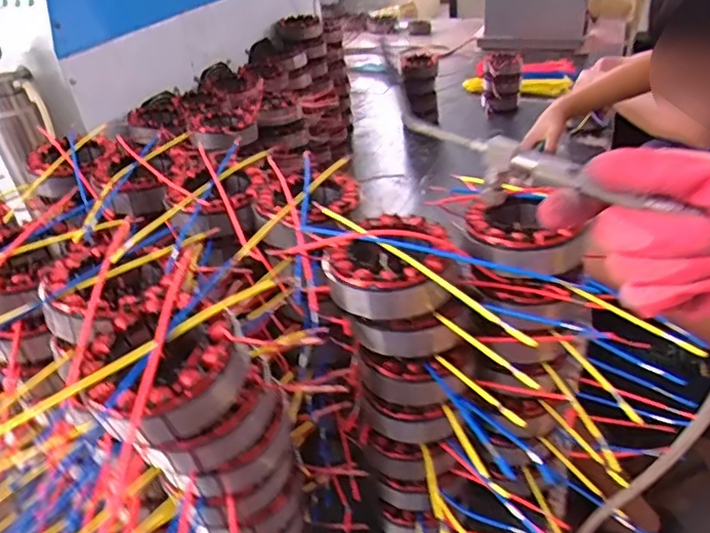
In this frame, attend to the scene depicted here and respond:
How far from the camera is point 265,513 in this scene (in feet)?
1.361

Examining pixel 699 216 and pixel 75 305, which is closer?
pixel 699 216

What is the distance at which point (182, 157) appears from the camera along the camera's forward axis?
557 mm

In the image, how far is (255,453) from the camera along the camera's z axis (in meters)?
0.372

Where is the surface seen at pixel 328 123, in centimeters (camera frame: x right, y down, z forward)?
(-5.0, -27.7, 113.4)

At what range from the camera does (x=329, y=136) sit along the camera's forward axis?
3.748 feet

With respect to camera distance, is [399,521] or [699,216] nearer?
[699,216]

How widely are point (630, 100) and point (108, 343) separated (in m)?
0.978

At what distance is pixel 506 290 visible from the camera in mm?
397

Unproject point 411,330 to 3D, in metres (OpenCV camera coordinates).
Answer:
(0.037, 0.042, 0.380)

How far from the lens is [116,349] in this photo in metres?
0.344

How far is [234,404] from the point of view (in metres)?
0.343

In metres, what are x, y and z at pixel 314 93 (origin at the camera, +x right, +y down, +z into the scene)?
(-0.077, -0.331, 1.124)

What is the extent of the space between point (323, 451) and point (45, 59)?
578 millimetres

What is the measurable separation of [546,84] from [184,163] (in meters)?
0.987

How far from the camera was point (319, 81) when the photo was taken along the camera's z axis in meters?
1.129

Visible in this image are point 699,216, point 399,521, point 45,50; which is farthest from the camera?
point 45,50

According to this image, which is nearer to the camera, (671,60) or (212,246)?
(212,246)

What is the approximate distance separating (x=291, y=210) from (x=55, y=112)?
497 mm

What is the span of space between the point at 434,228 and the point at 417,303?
0.187 ft

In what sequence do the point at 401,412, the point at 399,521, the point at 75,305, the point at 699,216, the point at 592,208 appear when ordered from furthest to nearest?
the point at 399,521
the point at 401,412
the point at 75,305
the point at 592,208
the point at 699,216

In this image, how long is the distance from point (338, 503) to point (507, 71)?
3.337ft

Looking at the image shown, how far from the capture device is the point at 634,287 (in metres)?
0.272
